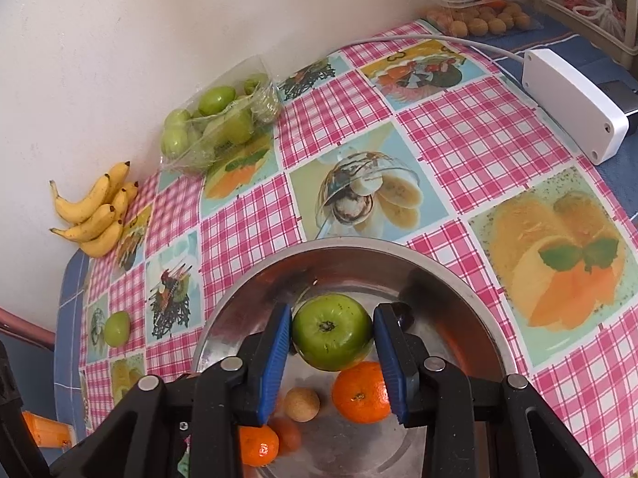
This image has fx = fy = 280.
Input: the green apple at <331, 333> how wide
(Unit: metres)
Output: 0.033 m
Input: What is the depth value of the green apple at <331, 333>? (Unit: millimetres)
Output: 104 mm
